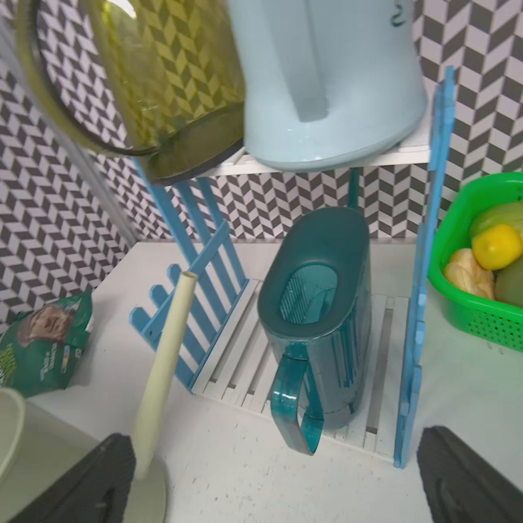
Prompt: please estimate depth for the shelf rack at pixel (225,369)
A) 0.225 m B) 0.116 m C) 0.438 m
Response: C) 0.438 m

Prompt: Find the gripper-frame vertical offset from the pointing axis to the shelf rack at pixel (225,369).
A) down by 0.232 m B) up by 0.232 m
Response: A) down by 0.232 m

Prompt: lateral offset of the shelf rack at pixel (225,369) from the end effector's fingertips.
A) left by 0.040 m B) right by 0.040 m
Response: A) left by 0.040 m

